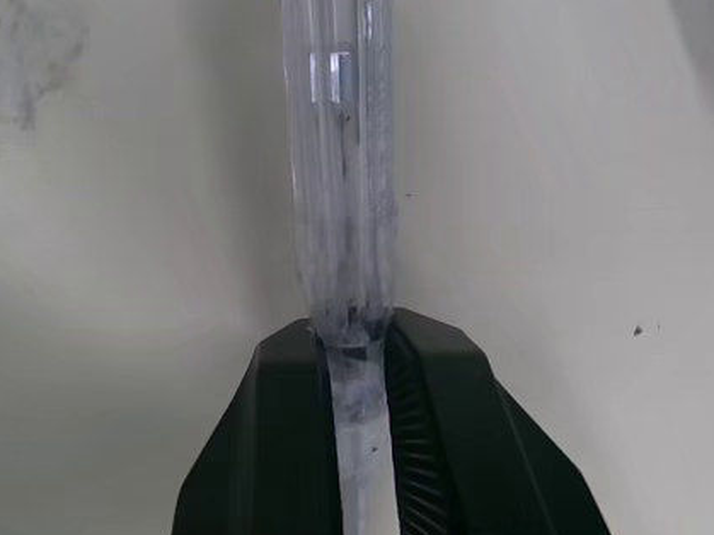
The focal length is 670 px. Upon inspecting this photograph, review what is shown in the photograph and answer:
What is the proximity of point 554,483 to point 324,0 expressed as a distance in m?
0.06

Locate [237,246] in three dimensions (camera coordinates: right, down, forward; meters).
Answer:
(-0.018, -0.003, 0.099)

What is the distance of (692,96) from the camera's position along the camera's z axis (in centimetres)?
12.3

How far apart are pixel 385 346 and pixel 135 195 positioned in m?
0.04

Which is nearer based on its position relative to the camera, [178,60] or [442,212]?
[178,60]

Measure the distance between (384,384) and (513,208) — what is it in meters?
0.04

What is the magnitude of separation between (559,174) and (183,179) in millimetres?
64

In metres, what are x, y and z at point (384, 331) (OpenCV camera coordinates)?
(0.004, 0.009, 0.094)

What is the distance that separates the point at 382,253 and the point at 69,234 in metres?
0.04

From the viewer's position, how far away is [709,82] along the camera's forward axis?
12.4 cm

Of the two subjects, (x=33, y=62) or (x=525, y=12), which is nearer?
(x=33, y=62)

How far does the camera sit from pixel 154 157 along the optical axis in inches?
3.60

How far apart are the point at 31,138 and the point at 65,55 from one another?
0.01m

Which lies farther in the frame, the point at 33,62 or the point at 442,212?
the point at 442,212

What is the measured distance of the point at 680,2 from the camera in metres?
0.12

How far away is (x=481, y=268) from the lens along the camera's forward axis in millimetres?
116

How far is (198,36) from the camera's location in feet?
0.29

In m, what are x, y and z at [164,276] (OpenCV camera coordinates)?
(-0.028, 0.001, 0.097)

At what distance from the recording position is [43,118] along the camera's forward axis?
86 millimetres

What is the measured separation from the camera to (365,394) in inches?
3.89

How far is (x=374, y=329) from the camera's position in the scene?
0.09m
